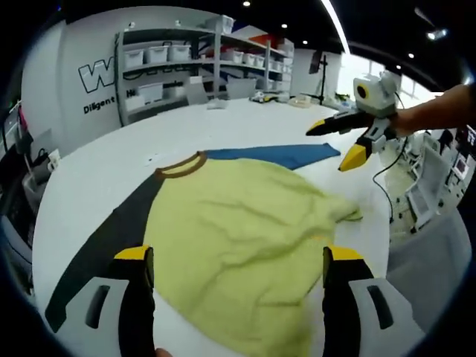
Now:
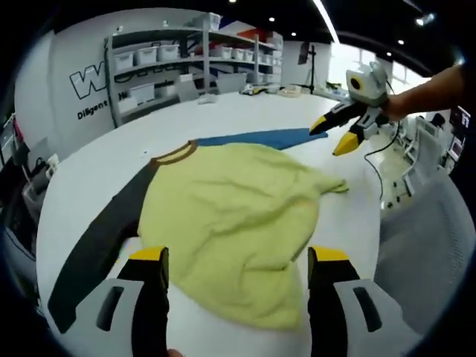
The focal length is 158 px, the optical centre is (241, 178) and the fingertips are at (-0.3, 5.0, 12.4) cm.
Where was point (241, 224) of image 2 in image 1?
[255, 256]
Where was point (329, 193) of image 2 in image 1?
[344, 222]
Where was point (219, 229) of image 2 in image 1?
[232, 261]
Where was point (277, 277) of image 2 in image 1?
[290, 313]
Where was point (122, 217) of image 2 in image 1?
[124, 233]
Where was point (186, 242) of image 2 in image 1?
[195, 272]
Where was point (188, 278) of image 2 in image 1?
[199, 311]
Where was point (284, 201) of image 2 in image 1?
[300, 233]
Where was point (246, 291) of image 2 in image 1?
[259, 326]
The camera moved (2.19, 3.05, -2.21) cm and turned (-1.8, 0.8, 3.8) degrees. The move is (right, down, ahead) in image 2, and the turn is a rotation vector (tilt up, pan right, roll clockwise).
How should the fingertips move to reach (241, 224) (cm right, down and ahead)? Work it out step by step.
In image 1: (255, 256)
Lens distortion: too large to triangulate
Depth by eye ≈ 21.4 cm
Right of the camera ≈ 0.0 cm
Down from the camera ≈ 6.4 cm
From the fingertips = (right, down, depth) − fingertips = (0.0, 6.4, 21.4) − (-0.3, 5.0, 12.4) = (0.3, 1.4, 9.0) cm
Between the fingers? no
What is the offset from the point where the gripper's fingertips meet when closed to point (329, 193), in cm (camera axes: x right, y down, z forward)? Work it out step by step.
In image 1: (344, 222)
Lens distortion: too large to triangulate
Depth by eye ≈ 26.7 cm
Right of the camera ≈ 16.9 cm
Down from the camera ≈ 2.9 cm
From the fingertips = (right, down, depth) − fingertips = (16.9, 2.9, 26.7) − (-0.3, 5.0, 12.4) = (17.2, -2.1, 14.3) cm
Between the fingers? no
